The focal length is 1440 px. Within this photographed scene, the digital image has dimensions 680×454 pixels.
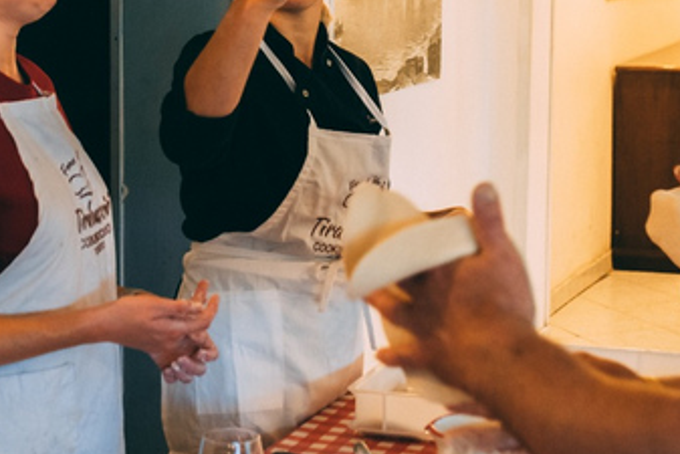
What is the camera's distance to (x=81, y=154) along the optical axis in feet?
7.75

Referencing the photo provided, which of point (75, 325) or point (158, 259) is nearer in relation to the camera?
point (75, 325)

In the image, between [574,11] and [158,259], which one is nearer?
[158,259]

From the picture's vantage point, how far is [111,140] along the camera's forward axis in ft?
12.9

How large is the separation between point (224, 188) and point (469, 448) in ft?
4.60

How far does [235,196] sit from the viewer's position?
2734 mm

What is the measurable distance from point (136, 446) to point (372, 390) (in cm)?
190

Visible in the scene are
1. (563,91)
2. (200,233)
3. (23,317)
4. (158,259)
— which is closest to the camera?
(23,317)

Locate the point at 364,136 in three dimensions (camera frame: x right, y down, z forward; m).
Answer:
(0.05, -0.18, 2.88)

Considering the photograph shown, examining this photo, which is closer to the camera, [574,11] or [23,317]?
[23,317]

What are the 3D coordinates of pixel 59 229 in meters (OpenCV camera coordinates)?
(-0.43, 0.00, 2.21)

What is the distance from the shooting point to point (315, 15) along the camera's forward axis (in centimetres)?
286

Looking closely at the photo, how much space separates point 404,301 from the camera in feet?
3.83

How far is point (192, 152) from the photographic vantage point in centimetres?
257

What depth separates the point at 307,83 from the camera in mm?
2844

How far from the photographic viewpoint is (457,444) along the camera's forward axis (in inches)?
54.4

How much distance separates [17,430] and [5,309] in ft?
0.64

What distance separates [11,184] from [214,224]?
70cm

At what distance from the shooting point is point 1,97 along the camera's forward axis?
2.20 meters

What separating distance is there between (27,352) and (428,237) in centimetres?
115

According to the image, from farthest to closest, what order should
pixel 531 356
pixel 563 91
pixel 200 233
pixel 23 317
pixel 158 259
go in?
pixel 563 91 > pixel 158 259 > pixel 200 233 > pixel 23 317 > pixel 531 356

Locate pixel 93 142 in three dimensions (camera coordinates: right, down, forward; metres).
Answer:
(-0.71, -0.25, 4.15)

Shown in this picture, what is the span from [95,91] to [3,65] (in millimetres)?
1857
